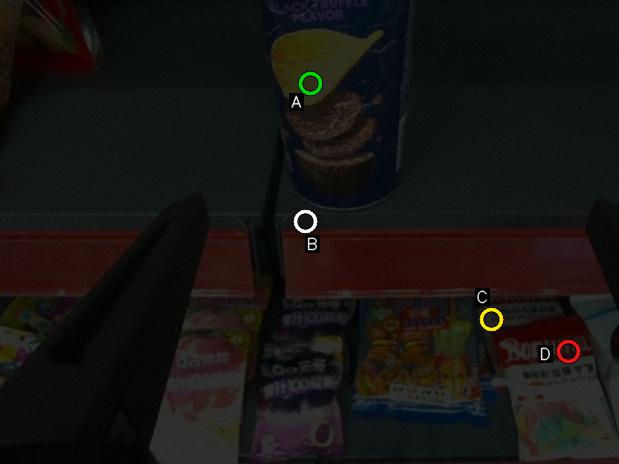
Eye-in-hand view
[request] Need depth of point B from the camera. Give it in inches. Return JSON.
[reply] {"answer_in": 10.9}
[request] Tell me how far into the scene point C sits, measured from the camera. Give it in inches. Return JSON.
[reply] {"answer_in": 25.1}
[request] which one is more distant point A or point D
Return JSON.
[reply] {"answer": "point D"}
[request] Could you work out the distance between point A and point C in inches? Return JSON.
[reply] {"answer_in": 20.2}
